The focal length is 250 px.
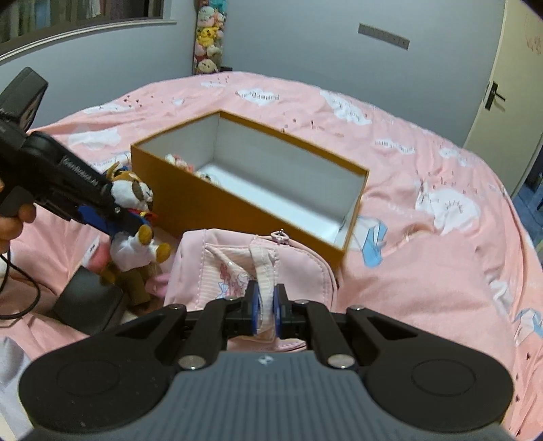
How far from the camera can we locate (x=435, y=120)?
1655mm

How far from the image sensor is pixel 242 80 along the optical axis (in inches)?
37.20

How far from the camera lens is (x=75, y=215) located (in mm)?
210

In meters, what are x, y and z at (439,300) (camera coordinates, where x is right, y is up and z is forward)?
(0.191, -0.080, 0.227)

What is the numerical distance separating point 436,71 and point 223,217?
2.207 metres

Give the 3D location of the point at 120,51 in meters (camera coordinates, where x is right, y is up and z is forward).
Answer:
(-1.007, 1.220, 1.214)

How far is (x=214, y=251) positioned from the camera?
6.23 inches

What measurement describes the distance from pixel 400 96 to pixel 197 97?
69.10 inches

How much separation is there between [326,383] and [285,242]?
0.413ft

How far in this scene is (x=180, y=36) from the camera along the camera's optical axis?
5.388ft

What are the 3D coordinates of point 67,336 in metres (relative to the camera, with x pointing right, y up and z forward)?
(-0.200, -0.108, 0.178)

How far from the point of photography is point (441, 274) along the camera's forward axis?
0.811 feet

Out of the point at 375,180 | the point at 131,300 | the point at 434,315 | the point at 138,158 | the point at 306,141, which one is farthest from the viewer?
the point at 375,180

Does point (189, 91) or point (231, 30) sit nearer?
point (189, 91)

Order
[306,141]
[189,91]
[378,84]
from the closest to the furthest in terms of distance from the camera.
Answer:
[306,141] → [189,91] → [378,84]

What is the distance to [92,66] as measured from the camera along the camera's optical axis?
3.528 ft

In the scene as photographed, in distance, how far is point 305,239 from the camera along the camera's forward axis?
0.797ft

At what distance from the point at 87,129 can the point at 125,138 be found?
0.119 metres

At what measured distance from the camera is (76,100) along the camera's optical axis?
43.06 inches

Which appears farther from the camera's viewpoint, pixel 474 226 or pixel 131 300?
pixel 474 226

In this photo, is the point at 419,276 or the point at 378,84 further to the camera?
the point at 378,84

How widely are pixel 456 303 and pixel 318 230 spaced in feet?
0.835

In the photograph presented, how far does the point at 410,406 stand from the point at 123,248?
23.5cm
